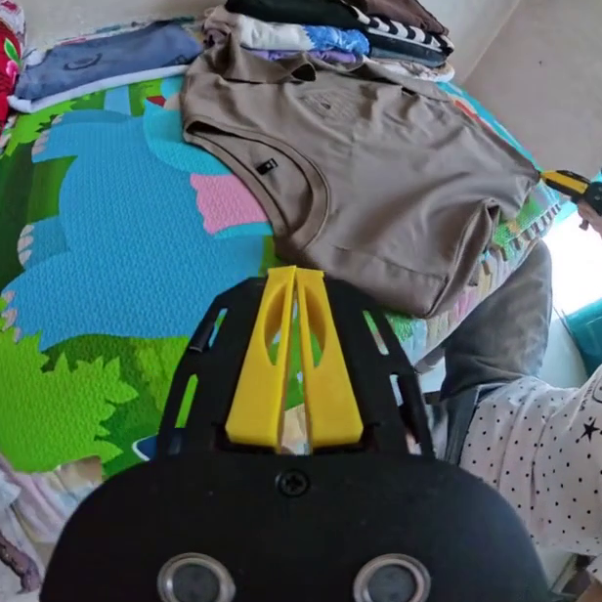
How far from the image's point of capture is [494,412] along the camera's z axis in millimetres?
392

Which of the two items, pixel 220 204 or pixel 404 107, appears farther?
pixel 404 107

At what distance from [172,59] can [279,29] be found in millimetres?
235

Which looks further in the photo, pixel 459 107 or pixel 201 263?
pixel 459 107

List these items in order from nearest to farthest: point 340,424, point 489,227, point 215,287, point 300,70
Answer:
point 340,424 < point 215,287 < point 489,227 < point 300,70

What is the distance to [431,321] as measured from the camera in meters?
0.325

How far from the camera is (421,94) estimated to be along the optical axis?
54.3 centimetres

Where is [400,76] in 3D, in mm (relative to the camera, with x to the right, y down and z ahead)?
(252, -548, 513)

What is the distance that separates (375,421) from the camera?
0.067 metres

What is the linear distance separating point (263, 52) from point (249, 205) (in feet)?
1.426

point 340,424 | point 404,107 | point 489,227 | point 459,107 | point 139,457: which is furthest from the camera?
point 459,107

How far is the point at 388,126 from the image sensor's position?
43.7 cm

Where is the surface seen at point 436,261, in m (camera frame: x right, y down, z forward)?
(0.175, -0.048, 0.328)

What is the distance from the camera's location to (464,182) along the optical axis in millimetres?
428

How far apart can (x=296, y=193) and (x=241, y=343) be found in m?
0.263

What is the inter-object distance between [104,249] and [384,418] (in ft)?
0.871

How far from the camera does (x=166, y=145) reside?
0.286 m

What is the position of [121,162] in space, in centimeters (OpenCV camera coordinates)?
(-21.4, -15.7, 25.7)

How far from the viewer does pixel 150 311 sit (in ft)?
0.703

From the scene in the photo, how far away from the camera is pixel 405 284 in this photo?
0.296 metres

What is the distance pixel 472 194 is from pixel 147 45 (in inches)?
26.49

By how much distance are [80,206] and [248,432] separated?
29.6cm

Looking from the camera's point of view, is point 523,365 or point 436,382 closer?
point 523,365
